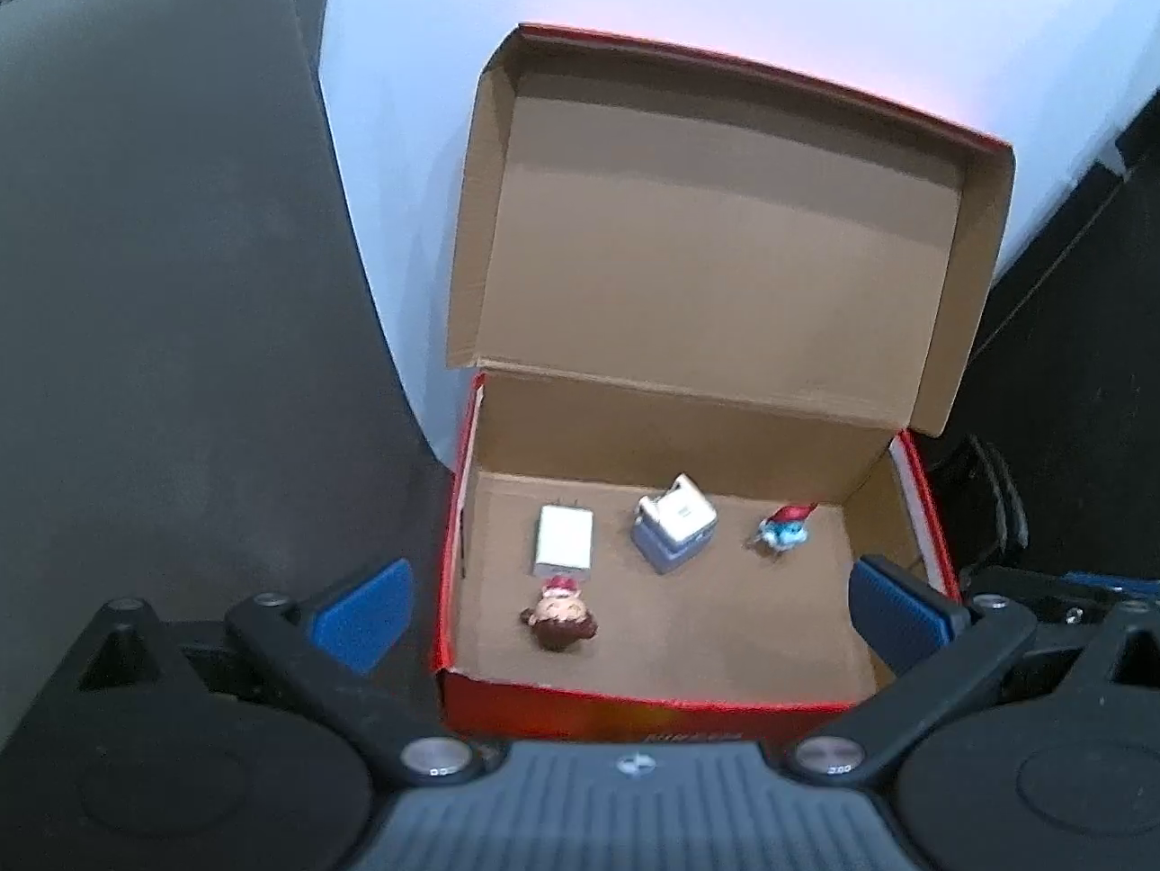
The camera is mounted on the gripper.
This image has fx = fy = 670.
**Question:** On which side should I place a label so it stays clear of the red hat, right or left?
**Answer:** left

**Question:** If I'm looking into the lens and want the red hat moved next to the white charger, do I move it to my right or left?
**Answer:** right

